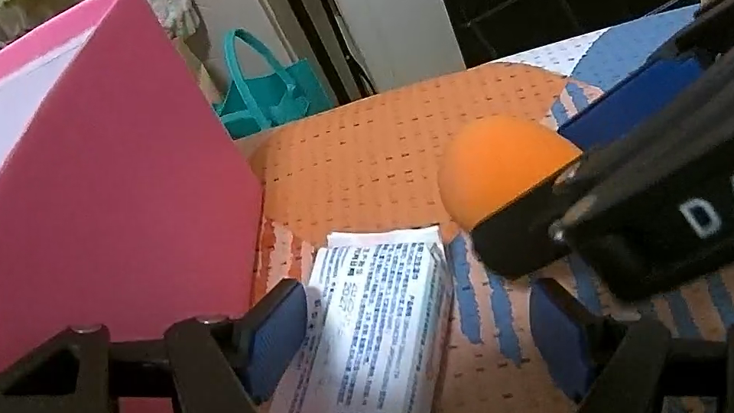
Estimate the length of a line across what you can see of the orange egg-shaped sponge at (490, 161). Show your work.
True size ≈ 3.7 cm
Opposite edges: (440, 196), (543, 126)
Size in the image = √((543 − 440)² + (196 − 126)²) = 125 px
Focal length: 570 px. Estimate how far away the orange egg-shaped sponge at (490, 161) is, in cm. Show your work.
Distance from the camera = focal length × true size / size in the image = 570 × 3.7 / 125 = 16.9 cm
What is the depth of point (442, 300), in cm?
16.1
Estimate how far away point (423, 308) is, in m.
0.151
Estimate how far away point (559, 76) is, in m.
0.237
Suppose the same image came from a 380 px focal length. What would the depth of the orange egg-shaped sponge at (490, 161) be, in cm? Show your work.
Distance from the camera = focal length × true size / size in the image = 380 × 3.7 / 125 = 11.2 cm
